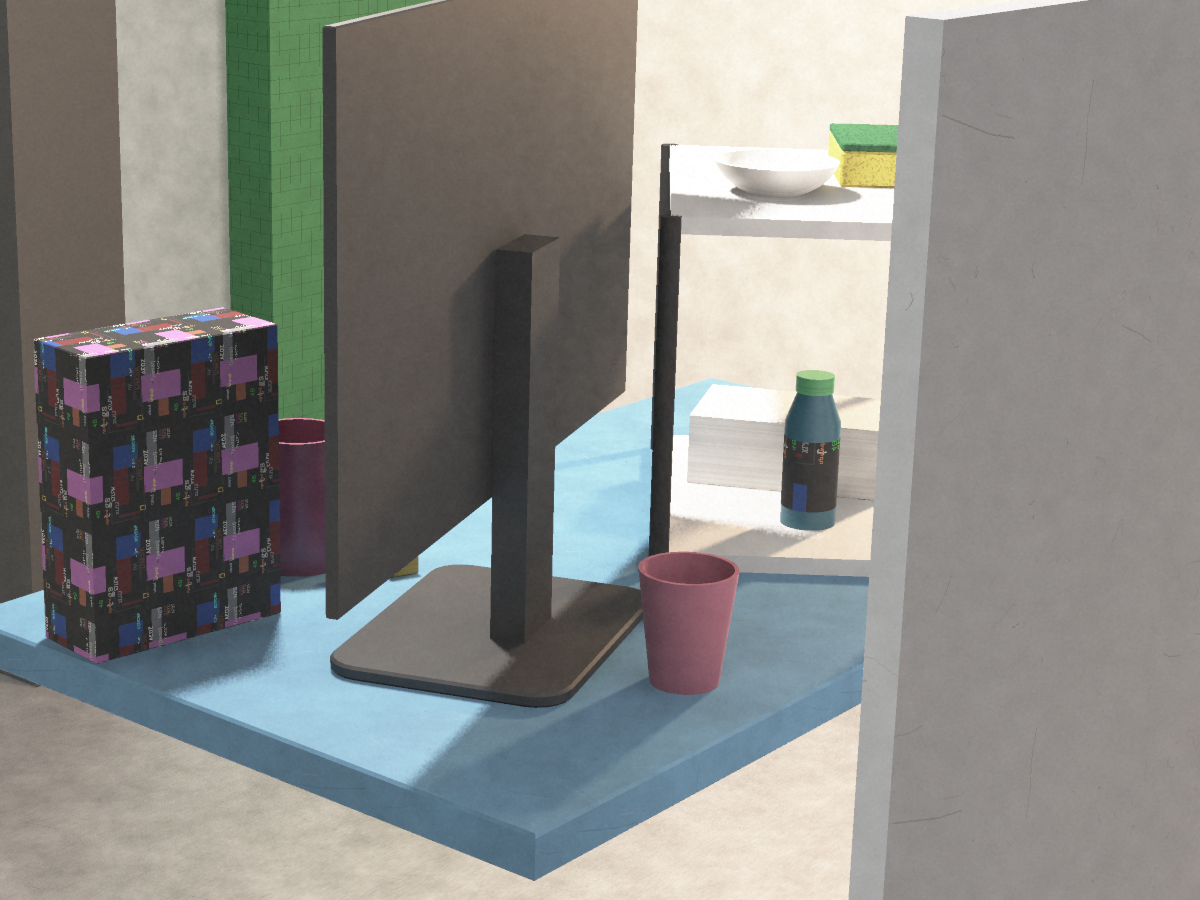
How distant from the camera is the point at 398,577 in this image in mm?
1739

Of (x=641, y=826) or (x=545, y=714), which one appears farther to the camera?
(x=641, y=826)

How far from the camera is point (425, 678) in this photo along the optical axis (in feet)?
5.01

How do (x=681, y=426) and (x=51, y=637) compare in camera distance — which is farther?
(x=681, y=426)

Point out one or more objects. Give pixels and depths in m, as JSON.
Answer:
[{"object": "bottle", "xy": [811, 454], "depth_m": 1.812}, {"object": "box", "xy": [158, 480], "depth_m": 1.561}]

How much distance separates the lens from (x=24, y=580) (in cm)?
327.5

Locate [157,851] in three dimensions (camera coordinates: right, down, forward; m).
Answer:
(-0.535, 0.486, 2.837)

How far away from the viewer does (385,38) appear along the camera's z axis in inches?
51.74

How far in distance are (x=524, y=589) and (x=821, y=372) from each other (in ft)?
1.20

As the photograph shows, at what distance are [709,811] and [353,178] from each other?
182.1cm

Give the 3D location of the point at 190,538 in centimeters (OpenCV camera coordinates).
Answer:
(-27.8, 6.0, 159.0)

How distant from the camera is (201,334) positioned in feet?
5.14

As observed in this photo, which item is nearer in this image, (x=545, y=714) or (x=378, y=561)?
(x=378, y=561)

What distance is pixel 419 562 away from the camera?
5.815ft

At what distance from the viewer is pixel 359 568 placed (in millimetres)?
1367

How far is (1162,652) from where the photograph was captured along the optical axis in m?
1.40

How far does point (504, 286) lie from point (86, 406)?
0.28 meters

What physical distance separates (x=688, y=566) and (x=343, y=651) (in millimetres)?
238
